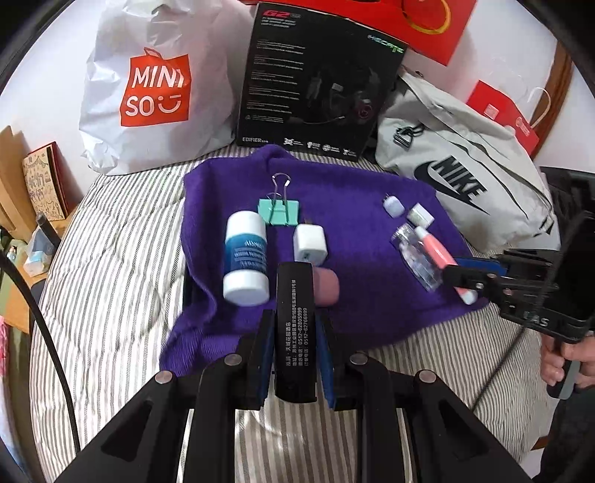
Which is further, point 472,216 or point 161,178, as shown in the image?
point 472,216

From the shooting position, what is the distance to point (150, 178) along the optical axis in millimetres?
253

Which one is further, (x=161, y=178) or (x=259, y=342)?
(x=161, y=178)

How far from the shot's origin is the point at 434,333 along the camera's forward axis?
20.8 centimetres

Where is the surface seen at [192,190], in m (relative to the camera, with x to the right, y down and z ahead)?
(-0.103, -0.069, 0.208)

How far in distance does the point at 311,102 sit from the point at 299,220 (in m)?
0.181

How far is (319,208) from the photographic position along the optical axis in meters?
0.268

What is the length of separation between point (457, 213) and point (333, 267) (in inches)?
10.19

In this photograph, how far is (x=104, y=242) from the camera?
7.43 inches

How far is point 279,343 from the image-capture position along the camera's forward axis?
108 mm

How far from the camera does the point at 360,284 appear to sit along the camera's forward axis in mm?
219

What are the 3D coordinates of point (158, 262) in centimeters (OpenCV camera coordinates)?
(-13.2, 0.4, 19.4)

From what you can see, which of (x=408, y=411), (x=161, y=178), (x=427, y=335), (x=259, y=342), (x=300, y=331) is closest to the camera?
(x=408, y=411)

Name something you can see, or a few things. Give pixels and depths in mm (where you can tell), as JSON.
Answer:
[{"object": "pink case", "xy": [326, 286], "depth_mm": 189}, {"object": "teal binder clip", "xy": [279, 210], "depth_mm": 234}, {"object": "purple towel", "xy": [357, 193], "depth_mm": 295}, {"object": "blue-labelled white bottle", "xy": [246, 260], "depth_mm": 169}, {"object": "clear bottle", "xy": [418, 256]}, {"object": "white charger block", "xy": [309, 243], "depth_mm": 200}]

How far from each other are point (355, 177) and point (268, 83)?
0.178 m

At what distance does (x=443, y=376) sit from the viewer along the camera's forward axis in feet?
0.590

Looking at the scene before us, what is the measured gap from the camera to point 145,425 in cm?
4.5

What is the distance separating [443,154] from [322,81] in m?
0.214
